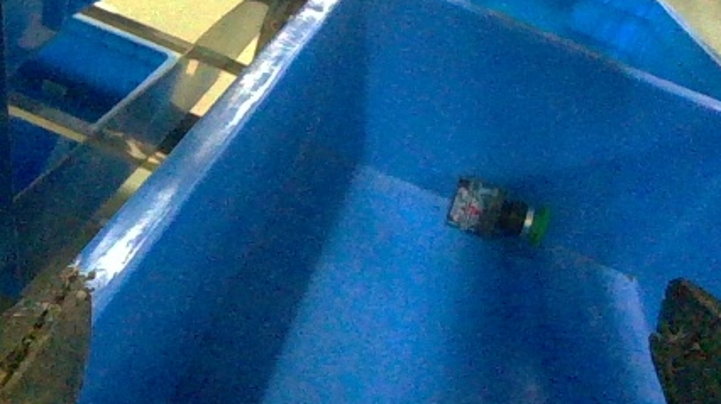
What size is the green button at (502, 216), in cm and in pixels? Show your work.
Physical span ≈ 8.0 cm
Edges: (452, 199), (544, 230)
Span in pixels = √((544 - 452)² + (230 - 199)²) = 97 px
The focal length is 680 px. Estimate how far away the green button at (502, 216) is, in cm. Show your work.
Distance = focal length · physical span / span in pixels = 680 · 8.0 / 97 = 56.1 cm
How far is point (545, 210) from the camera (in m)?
0.569
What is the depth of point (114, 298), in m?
0.204
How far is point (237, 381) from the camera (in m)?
0.388
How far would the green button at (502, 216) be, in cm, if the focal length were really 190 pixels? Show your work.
Distance = focal length · physical span / span in pixels = 190 · 8.0 / 97 = 15.7 cm
